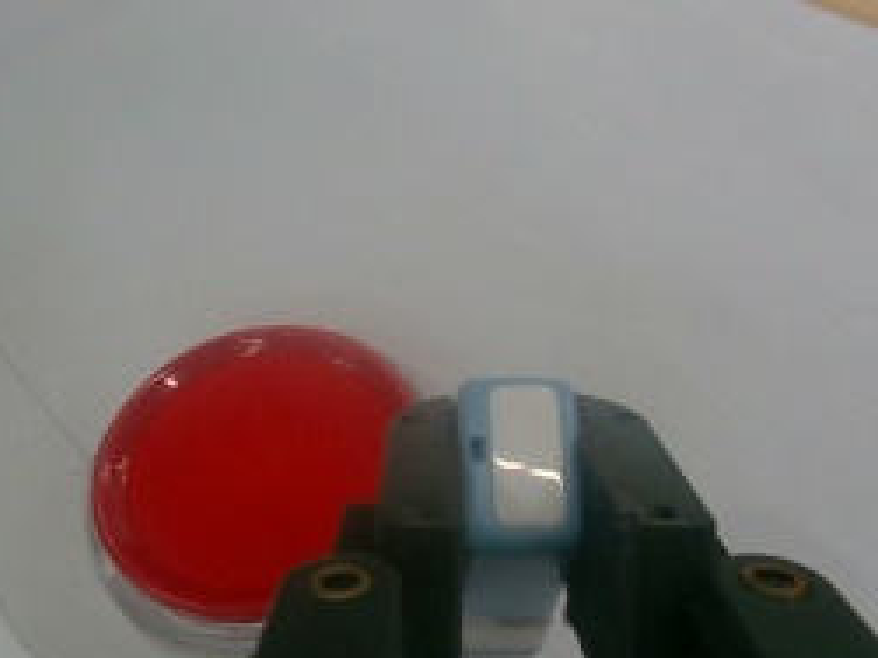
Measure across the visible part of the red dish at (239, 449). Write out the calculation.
Real size ≈ 7.2 cm
Edges: (136, 582), (344, 342)
Size in pixels = √((344 - 136)² + (582 - 342)²) = 318 px
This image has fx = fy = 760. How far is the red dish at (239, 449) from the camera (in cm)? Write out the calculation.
Distance = focal length × real size / size in pixels = 760 × 7.2 / 318 = 17.2 cm
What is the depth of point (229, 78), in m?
0.281
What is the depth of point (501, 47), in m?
0.281
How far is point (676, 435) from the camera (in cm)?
18.5
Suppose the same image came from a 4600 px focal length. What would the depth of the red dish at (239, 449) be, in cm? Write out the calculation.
Distance = focal length × real size / size in pixels = 4600 × 7.2 / 318 = 104.2 cm
